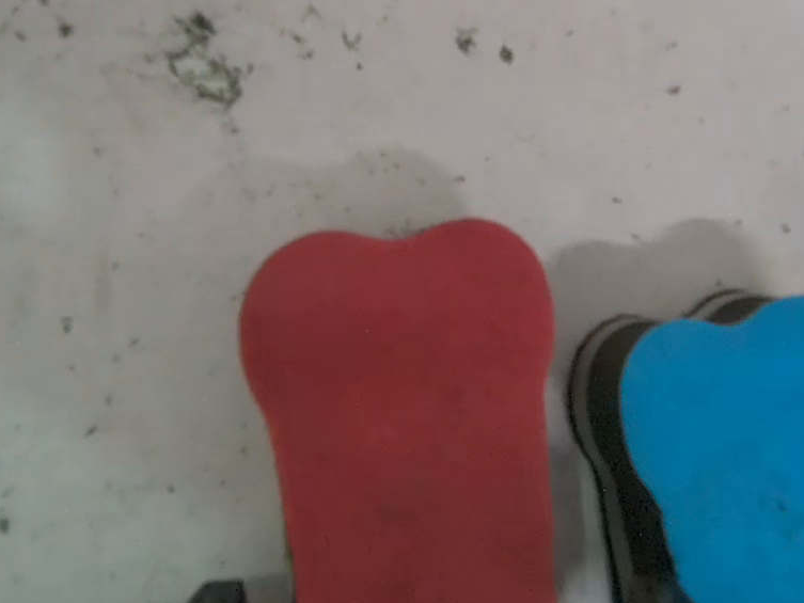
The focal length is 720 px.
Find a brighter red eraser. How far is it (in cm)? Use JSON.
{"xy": [396, 334], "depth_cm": 8.8}
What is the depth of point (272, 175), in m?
0.104
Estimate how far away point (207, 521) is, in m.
0.100
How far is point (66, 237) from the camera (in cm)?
9.9
